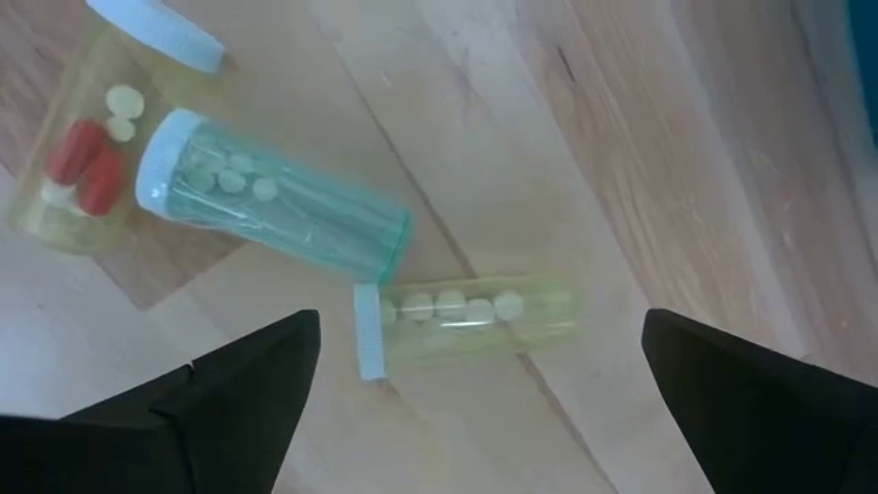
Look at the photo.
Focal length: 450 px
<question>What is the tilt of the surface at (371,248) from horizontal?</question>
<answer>Roughly 10°.</answer>
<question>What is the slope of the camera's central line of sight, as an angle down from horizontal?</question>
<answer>Roughly 73°.</answer>
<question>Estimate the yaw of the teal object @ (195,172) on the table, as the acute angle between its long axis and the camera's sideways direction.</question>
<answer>Roughly 27°.</answer>
